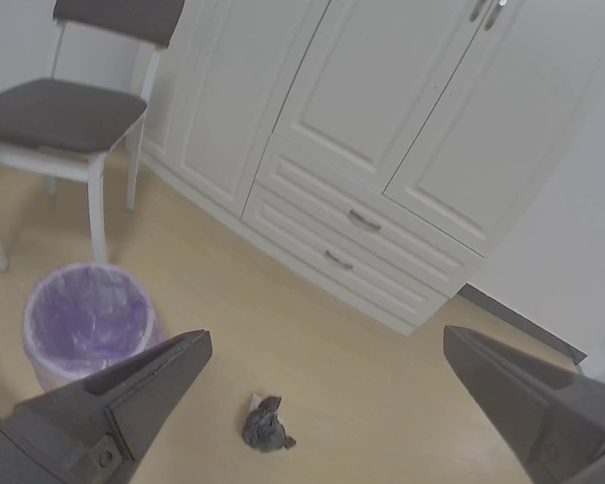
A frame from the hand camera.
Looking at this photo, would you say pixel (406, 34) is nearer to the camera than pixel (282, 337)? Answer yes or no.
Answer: Yes
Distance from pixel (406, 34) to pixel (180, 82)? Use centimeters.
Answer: 82.2 cm
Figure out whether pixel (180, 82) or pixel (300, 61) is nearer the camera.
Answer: Pixel (300, 61)
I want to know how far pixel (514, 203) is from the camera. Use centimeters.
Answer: 58.0 cm
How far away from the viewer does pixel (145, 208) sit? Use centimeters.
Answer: 91.5 cm
